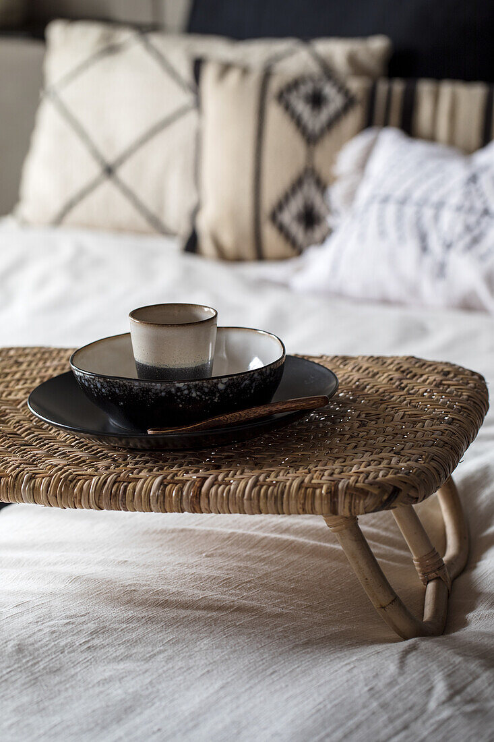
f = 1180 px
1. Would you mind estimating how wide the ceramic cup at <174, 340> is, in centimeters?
I'd estimate 7.1 centimeters.
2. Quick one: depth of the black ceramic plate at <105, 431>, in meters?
Roughly 0.979 meters from the viewpoint.
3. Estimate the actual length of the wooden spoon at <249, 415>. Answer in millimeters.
I'd say 150 millimeters.
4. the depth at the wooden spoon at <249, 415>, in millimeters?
Maybe 966 millimeters.
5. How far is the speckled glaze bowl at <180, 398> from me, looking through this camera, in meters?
About 0.971 meters from the camera.
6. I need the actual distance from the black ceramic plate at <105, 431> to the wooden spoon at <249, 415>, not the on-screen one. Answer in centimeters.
They're about 12.0 centimeters apart.
